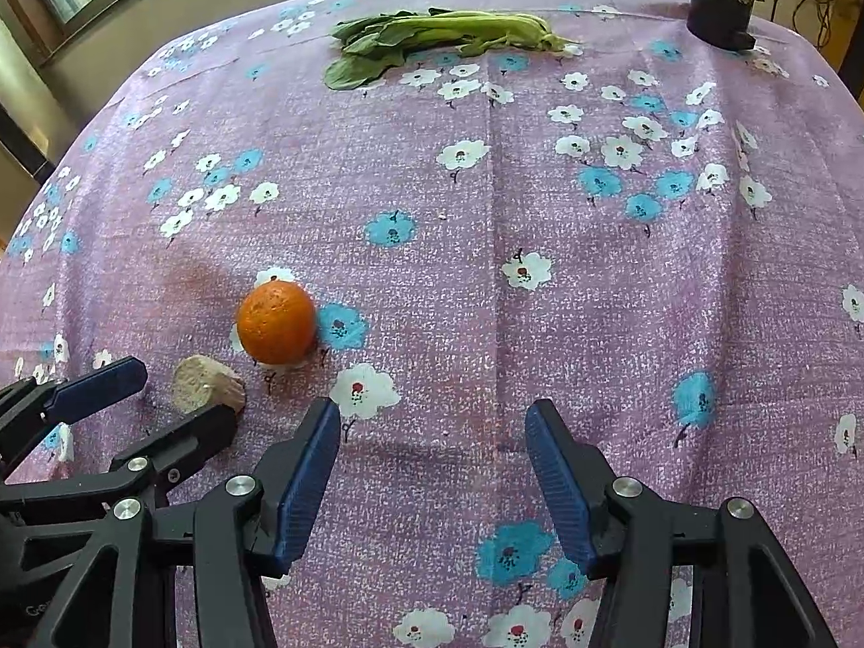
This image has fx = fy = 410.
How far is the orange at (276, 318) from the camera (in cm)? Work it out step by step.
True size ≈ 3.4 cm
Edges: (276, 279), (276, 364)
Size in the image = 364 - 279 = 85 px
Distance = focal length · true size / size in the image = 410 · 3.4 / 85 = 16.4 cm
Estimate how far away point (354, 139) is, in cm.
23.0
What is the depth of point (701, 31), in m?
0.23
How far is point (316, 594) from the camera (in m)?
0.12
